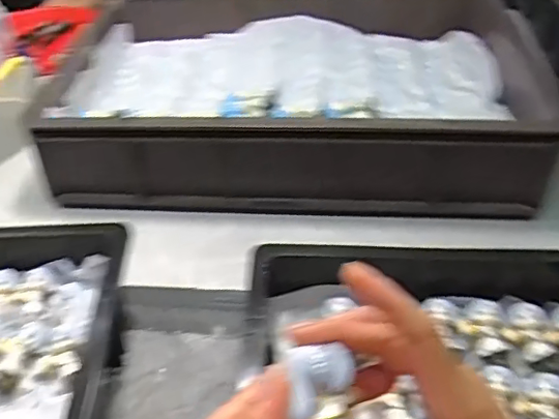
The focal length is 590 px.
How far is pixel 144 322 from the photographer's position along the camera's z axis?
52.7 cm

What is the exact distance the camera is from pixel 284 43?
81.4cm

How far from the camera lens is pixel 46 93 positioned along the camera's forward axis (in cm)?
65.9

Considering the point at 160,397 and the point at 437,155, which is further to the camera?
the point at 437,155

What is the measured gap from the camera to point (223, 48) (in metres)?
0.821

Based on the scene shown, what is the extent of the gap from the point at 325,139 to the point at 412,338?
39.0 centimetres

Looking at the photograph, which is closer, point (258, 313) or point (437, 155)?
point (258, 313)

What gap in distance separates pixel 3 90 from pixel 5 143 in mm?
91

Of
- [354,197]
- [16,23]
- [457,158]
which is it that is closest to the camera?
[457,158]

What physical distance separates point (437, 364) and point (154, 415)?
28.0 centimetres

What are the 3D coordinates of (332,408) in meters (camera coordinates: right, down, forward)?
(0.024, 0.092, 0.269)

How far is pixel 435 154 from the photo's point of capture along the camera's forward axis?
1.949ft

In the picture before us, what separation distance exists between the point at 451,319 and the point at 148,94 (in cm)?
45.2

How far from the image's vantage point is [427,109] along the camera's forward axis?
0.703 meters

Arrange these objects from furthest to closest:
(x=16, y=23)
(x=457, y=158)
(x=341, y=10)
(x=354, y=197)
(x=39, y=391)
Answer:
(x=16, y=23) → (x=341, y=10) → (x=354, y=197) → (x=457, y=158) → (x=39, y=391)

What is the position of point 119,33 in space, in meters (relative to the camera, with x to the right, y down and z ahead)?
(-0.232, -0.253, 0.854)

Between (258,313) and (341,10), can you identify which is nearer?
(258,313)

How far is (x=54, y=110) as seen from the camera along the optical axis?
0.622m

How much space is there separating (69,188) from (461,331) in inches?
17.15

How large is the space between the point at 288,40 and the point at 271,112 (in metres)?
0.179

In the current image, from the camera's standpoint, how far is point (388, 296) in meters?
0.265

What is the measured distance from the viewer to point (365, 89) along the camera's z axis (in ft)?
2.379

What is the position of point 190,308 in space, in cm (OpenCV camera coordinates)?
(-8.5, 9.5, 55.1)
